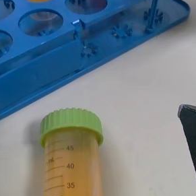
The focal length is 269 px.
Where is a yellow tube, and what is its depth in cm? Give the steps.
Location: (72, 194)
Edges: (43, 180), (101, 180)
Size in pixels = 101 - 43 = 58 px
Actual size ≈ 2.7 cm
Distance from the camera = focal length * actual size / size in pixels = 269 * 2.7 / 58 = 12.5 cm
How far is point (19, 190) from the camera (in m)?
0.15
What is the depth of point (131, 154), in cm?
15.5
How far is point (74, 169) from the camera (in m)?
0.13
